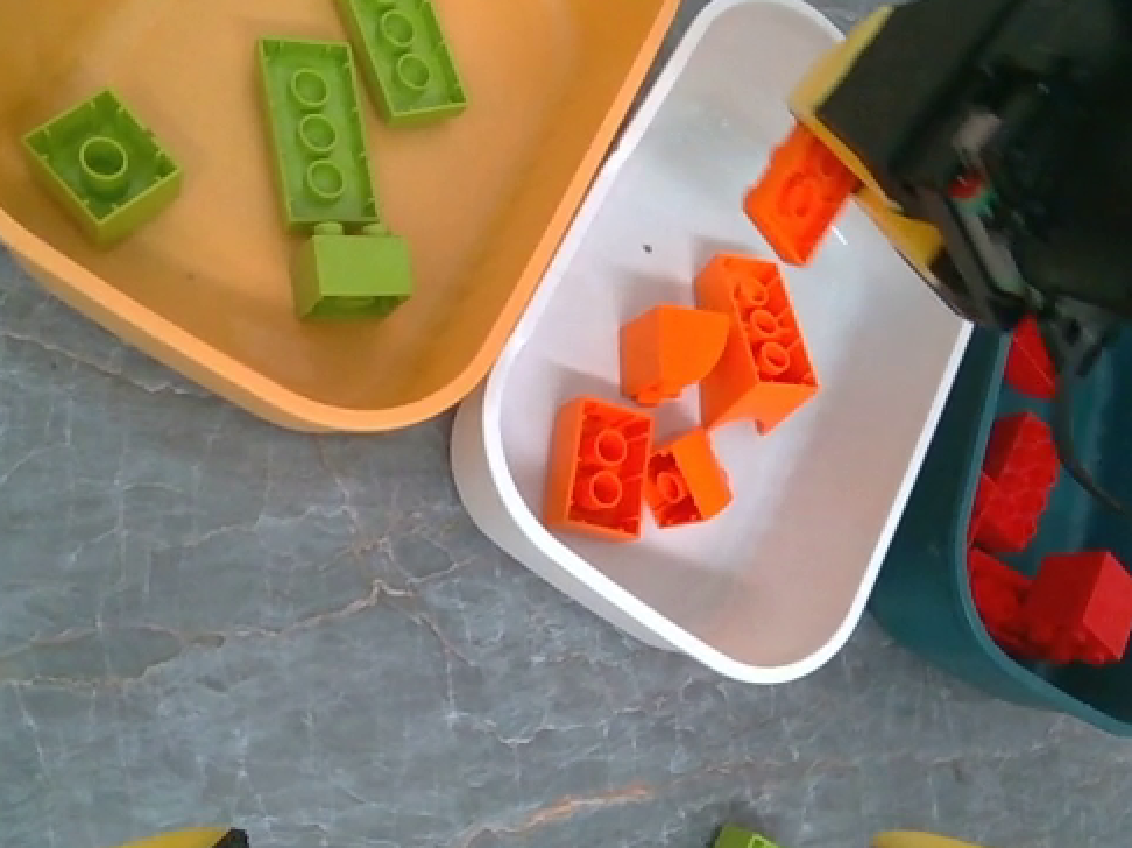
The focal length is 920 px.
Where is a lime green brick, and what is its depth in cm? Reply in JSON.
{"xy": [348, 276], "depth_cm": 28.9}
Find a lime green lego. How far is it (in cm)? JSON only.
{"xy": [94, 159], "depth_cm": 27.2}
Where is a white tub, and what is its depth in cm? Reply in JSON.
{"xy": [755, 592], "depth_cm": 37.1}
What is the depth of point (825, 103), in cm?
26.3
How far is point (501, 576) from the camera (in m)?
0.342
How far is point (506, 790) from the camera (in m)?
0.335
